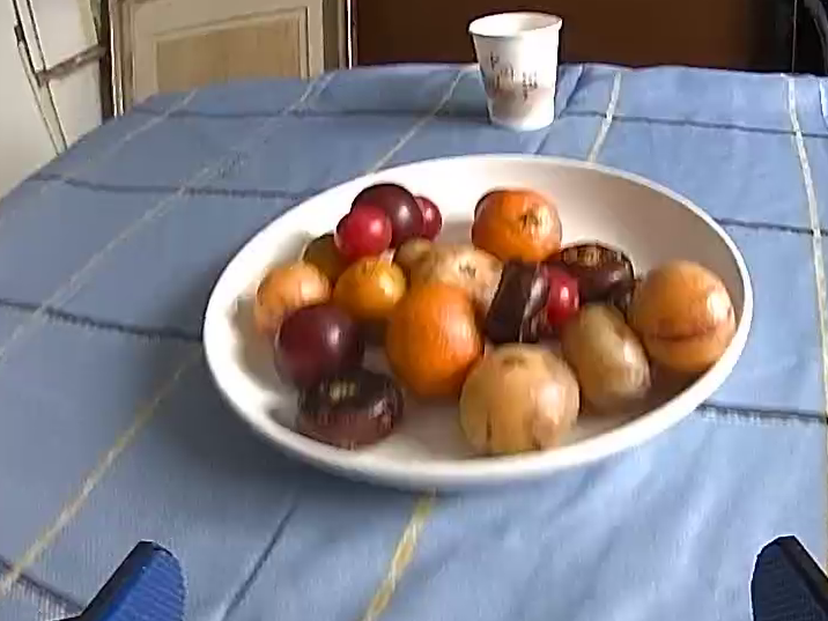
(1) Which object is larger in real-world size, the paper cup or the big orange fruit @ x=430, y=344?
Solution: the paper cup
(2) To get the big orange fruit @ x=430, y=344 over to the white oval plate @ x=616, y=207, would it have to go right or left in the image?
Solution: right
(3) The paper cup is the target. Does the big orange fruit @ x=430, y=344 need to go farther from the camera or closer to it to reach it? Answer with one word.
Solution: farther
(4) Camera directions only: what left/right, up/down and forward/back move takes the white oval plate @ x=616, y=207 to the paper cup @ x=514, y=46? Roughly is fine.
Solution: left 2 in / up 6 in / forward 4 in
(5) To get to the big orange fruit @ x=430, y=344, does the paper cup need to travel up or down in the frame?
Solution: down
